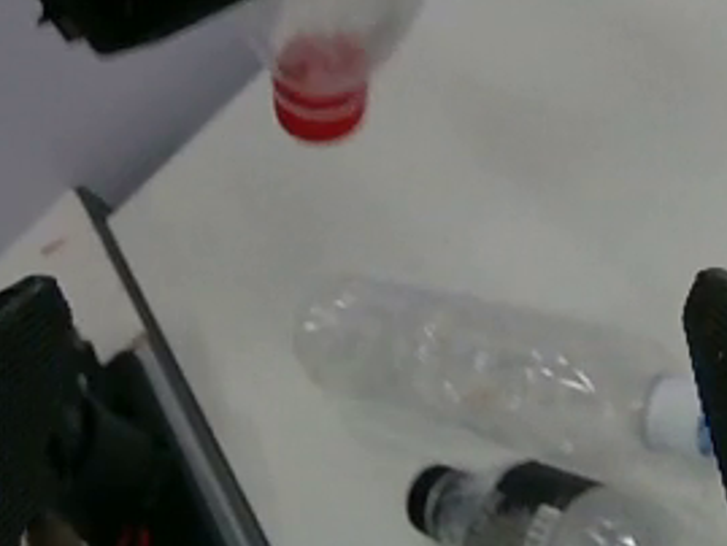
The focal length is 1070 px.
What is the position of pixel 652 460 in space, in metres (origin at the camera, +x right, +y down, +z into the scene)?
(0.123, 0.079, 0.462)

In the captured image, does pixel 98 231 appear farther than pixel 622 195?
Yes

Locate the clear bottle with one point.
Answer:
(487, 363)

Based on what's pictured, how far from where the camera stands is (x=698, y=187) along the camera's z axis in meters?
0.518

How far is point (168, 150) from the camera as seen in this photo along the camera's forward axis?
84.4 cm

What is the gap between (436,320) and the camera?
568 millimetres

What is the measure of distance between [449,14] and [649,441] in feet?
1.194

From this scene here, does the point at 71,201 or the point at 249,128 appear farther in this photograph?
the point at 71,201

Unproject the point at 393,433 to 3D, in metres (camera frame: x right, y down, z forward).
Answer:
(0.015, 0.080, 0.548)

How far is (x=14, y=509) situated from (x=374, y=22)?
0.695 ft

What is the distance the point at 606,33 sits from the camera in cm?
60.7

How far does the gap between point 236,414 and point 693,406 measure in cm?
28.4

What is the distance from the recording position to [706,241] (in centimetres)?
50.0

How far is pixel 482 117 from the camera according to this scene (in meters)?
0.630

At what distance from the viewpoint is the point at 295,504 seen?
56.1 cm

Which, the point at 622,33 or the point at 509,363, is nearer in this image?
the point at 509,363

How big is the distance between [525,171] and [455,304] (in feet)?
0.283

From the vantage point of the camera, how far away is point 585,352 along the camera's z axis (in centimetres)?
50.7
